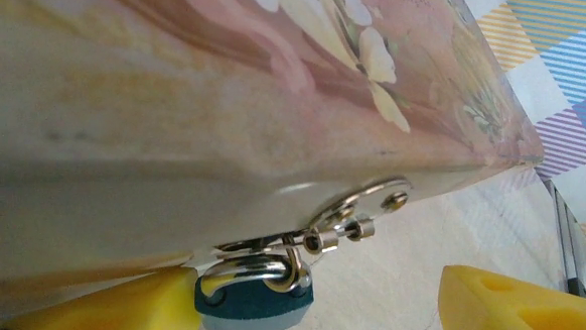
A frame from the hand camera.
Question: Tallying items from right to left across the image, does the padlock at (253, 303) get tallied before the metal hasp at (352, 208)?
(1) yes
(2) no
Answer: 2

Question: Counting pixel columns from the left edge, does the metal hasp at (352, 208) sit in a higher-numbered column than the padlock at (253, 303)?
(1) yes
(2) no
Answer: 1

